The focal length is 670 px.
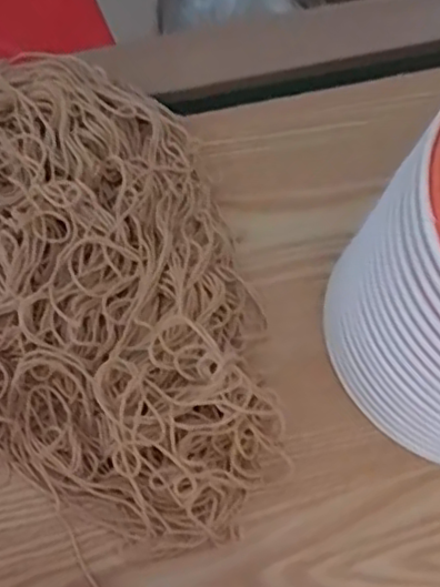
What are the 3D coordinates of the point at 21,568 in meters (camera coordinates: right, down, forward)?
(-0.103, 0.144, 0.327)

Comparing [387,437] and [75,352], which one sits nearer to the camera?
[75,352]

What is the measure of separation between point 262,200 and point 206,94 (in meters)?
0.098

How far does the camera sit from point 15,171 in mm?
367

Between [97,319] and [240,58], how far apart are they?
0.921 feet

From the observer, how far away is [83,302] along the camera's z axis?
35.5cm

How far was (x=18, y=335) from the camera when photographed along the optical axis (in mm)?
343

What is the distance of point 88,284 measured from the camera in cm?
35.6

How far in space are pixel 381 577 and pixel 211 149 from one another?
0.264 metres

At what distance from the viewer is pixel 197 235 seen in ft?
1.289

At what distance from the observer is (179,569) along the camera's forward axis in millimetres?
337

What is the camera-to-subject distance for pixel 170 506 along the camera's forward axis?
343 mm

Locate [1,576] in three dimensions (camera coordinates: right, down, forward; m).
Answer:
(-0.113, 0.148, 0.324)

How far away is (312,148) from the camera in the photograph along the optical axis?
1.494ft

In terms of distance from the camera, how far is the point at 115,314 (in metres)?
0.360

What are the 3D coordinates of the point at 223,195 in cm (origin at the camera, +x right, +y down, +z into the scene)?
(-0.1, -5.8, 42.4)

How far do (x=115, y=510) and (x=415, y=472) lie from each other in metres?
0.162

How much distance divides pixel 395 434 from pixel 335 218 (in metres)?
0.137

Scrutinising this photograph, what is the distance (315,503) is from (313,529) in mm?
14

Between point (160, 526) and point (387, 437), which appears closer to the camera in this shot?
point (160, 526)
